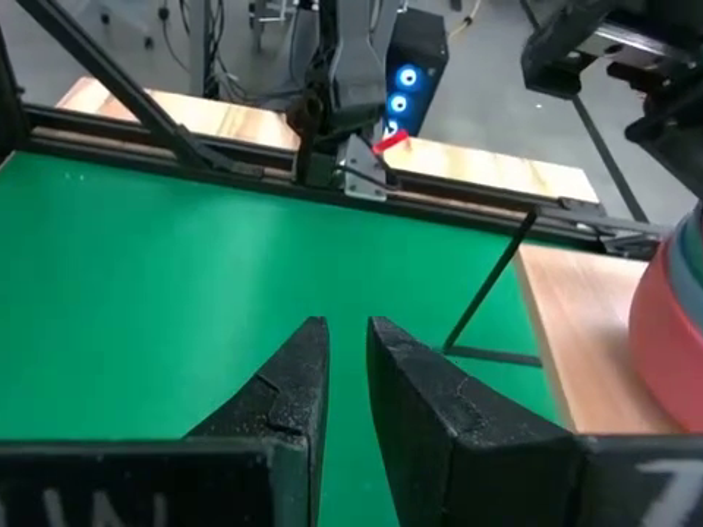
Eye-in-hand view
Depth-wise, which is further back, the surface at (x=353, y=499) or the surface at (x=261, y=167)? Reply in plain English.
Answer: Of the surface at (x=353, y=499) and the surface at (x=261, y=167), the one with the larger depth is the surface at (x=261, y=167).
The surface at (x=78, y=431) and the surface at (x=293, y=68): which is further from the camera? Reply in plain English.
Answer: Between the surface at (x=78, y=431) and the surface at (x=293, y=68), the greater distance from the camera belongs to the surface at (x=293, y=68).
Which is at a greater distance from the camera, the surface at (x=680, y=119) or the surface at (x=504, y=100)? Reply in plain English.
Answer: Seen from the camera, of the surface at (x=680, y=119) and the surface at (x=504, y=100) the further one is the surface at (x=504, y=100).
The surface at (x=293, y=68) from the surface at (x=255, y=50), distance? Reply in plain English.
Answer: Taking depth into account, the surface at (x=293, y=68) and the surface at (x=255, y=50) are 24.0 cm apart.
